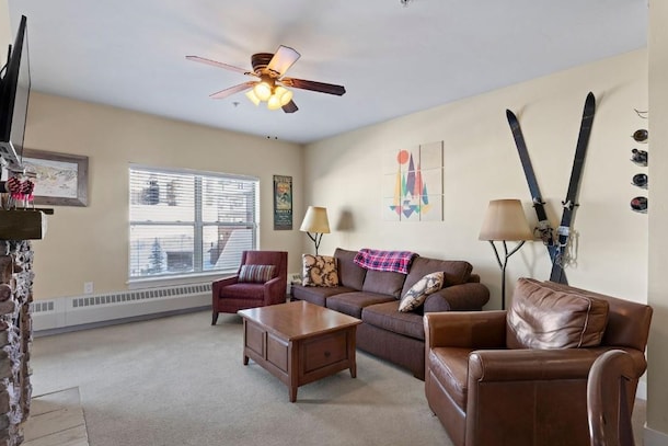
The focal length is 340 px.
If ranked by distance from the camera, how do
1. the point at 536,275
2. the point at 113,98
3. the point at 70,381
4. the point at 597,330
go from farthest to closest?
the point at 113,98
the point at 536,275
the point at 70,381
the point at 597,330

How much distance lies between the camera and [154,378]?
2.68m

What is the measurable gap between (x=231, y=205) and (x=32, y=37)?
2903 millimetres

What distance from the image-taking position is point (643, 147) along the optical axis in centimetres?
252

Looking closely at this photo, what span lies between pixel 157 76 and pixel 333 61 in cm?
164

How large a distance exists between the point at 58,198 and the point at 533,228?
480 cm

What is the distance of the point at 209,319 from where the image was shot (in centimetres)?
429

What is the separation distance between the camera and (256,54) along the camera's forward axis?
263cm

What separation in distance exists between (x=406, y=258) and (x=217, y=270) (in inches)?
110

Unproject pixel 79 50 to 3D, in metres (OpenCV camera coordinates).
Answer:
(-1.99, -1.35, 2.75)

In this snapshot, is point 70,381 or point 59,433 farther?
point 70,381

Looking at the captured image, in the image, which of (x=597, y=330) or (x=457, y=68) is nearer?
(x=597, y=330)

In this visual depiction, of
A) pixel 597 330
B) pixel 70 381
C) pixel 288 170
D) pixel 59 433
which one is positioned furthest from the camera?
pixel 288 170

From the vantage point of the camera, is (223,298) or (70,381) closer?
(70,381)

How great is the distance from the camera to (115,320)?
4052 mm

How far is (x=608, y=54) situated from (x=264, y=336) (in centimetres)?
344

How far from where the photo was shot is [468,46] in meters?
2.58

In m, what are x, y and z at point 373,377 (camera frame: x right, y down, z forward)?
(0.32, 1.21, 2.69)

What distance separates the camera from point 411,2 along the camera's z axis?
208 cm

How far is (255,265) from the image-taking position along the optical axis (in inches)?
176

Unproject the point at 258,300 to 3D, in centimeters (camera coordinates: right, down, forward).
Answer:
(-87, 91, 402)

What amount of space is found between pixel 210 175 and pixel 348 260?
7.58ft

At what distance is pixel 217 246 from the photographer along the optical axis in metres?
5.04
